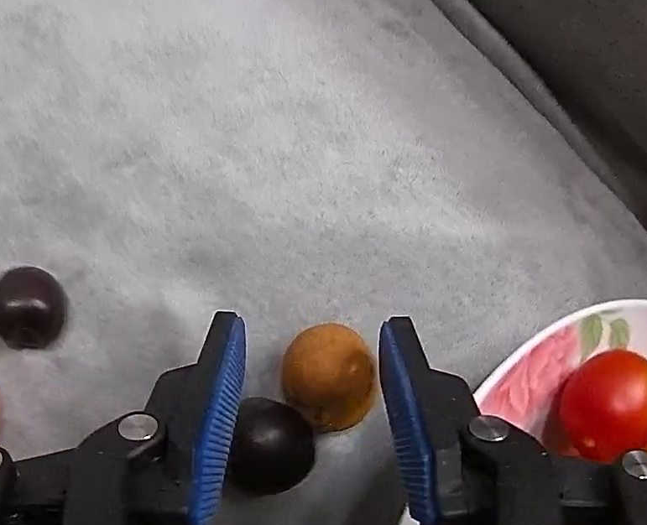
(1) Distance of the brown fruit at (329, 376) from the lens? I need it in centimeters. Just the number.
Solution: 13
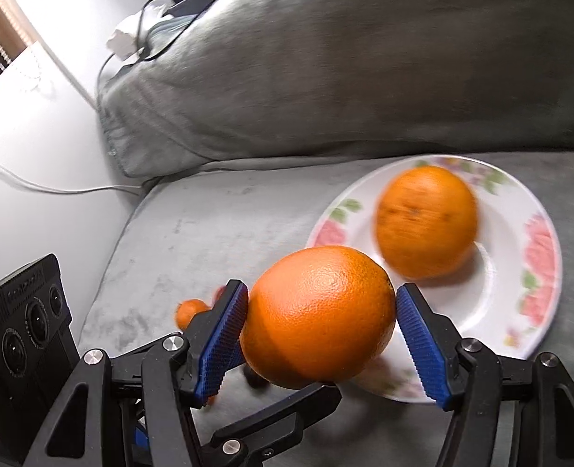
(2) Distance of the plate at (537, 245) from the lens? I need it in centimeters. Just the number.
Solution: 13
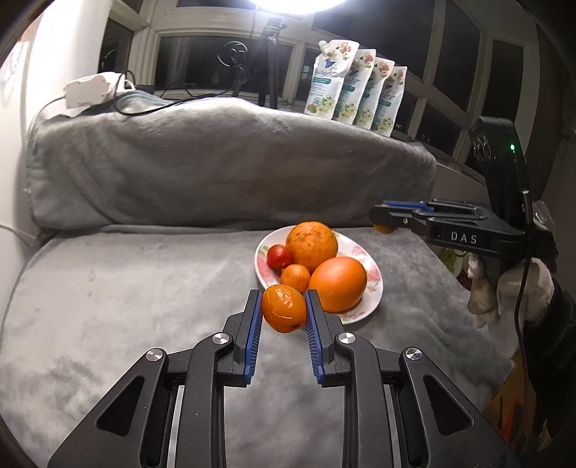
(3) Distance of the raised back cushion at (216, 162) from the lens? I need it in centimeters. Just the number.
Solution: 29
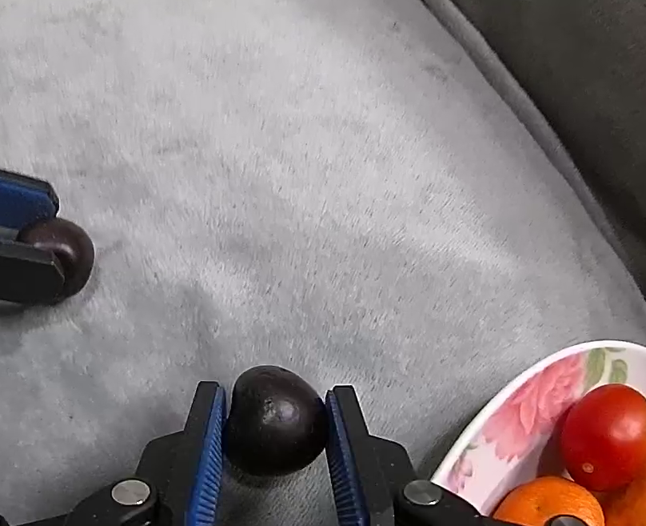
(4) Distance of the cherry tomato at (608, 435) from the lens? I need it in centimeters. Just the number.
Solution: 12
